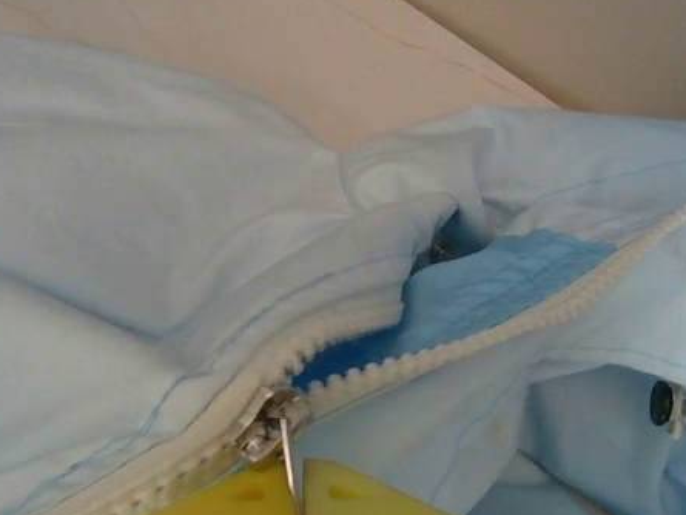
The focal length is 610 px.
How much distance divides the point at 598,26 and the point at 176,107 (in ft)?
0.699

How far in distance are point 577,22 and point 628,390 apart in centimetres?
17.7

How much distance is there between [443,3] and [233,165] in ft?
0.531

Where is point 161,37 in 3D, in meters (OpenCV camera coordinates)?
(-0.113, -0.136, 0.371)

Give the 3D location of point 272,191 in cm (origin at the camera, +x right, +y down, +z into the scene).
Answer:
(-3.5, -3.1, 29.1)

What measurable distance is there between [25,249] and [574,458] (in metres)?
0.250

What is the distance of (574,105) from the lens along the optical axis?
1.108ft

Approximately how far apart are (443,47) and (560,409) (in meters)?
0.219

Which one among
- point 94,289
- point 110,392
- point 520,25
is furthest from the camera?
point 520,25

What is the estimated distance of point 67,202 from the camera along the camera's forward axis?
286 millimetres

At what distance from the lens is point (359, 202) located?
273 millimetres

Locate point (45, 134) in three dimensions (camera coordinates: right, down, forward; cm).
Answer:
(-15.5, -6.4, 30.5)

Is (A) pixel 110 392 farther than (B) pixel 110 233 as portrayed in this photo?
No

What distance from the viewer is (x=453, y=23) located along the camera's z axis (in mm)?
364

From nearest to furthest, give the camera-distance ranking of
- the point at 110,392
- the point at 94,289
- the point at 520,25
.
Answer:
the point at 110,392 < the point at 94,289 < the point at 520,25

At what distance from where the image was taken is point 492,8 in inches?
13.17

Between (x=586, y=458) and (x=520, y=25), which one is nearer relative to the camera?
(x=586, y=458)

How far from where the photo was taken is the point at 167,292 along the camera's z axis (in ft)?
0.886

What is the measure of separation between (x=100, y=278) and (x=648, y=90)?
0.271 metres

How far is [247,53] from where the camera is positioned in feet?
1.190

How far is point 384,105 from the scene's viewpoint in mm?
343

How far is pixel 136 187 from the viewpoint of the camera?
294 mm
